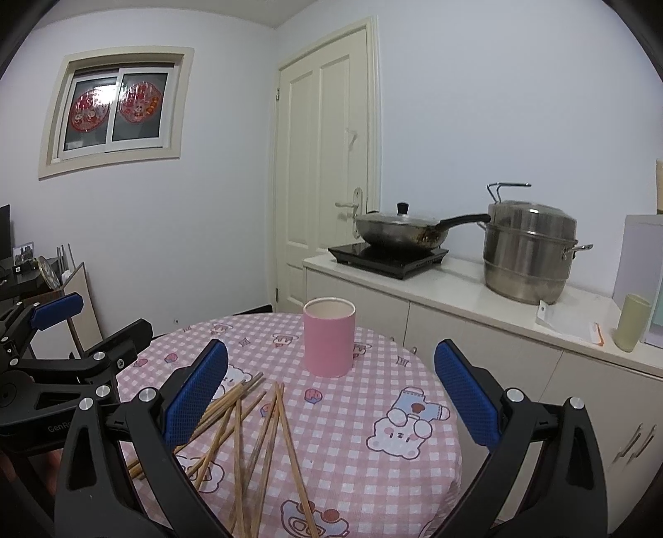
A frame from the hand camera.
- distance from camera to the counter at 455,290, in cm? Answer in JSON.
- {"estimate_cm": 59.3}
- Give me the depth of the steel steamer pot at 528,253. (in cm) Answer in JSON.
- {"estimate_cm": 46.2}
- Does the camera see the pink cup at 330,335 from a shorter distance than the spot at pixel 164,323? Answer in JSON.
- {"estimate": true}
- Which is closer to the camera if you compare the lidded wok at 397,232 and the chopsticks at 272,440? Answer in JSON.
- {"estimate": "chopsticks"}
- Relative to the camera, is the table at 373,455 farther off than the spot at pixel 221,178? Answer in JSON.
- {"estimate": false}
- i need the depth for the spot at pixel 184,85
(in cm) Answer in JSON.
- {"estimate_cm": 117.1}
